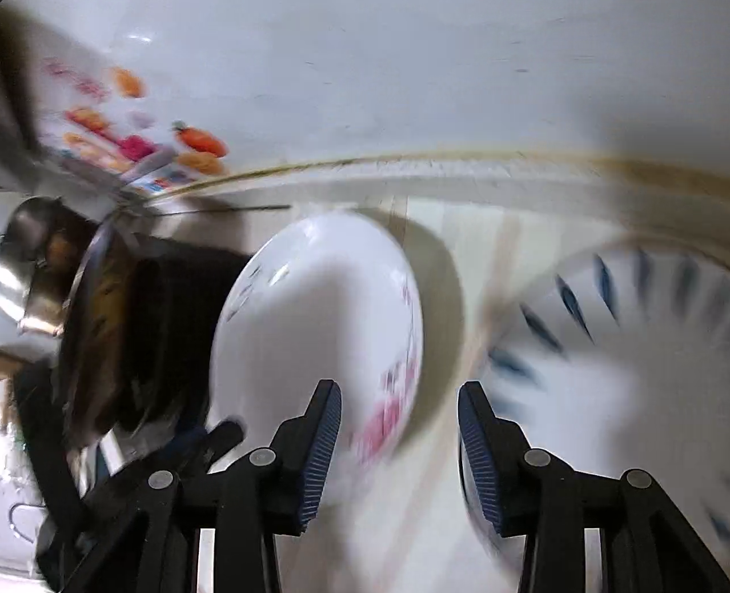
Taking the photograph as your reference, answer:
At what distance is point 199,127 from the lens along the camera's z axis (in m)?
0.265

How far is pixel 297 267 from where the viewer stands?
12.51 inches

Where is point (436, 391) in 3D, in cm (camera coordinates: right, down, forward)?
(4.3, 5.8, 20.8)

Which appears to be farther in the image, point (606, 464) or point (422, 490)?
point (422, 490)

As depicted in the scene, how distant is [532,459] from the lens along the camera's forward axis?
69mm

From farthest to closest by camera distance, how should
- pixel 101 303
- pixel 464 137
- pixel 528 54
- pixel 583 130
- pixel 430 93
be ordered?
pixel 101 303, pixel 464 137, pixel 430 93, pixel 583 130, pixel 528 54

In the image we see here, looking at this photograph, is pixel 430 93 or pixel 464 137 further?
pixel 464 137

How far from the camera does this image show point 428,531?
0.181 meters

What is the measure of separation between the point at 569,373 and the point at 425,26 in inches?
7.22

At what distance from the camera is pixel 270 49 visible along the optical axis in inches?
5.92

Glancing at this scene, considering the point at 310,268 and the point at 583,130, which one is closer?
the point at 583,130

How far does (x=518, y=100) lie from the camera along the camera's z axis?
0.134 m

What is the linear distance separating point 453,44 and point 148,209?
0.789 m

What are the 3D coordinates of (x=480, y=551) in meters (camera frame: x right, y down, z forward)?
(0.063, 0.150, 0.159)

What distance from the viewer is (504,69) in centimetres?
11.9

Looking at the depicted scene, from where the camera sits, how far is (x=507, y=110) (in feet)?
0.473

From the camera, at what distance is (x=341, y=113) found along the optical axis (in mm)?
197

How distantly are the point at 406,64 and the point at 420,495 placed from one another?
23.8 cm

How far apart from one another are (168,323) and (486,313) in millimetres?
332

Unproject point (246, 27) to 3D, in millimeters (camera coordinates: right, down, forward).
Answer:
(-64, -135, 134)

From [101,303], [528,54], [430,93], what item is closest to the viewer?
[528,54]

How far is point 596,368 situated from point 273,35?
242 mm

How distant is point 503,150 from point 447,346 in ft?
0.402
